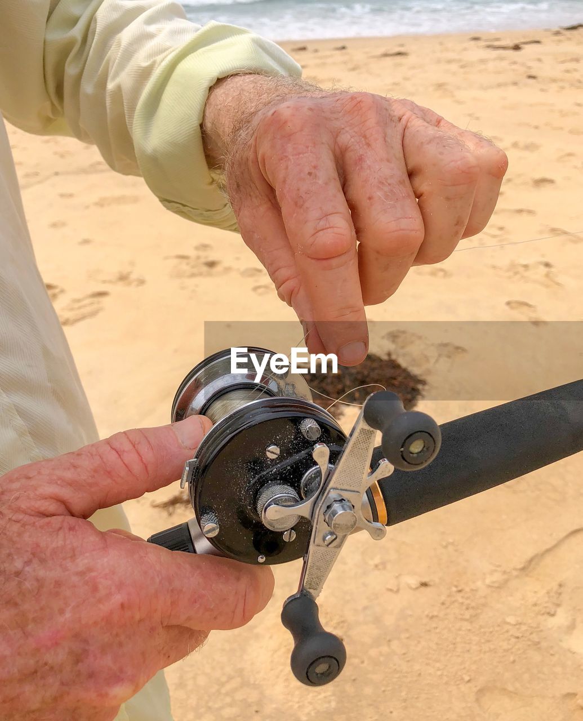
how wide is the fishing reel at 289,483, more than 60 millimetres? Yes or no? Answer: Yes.
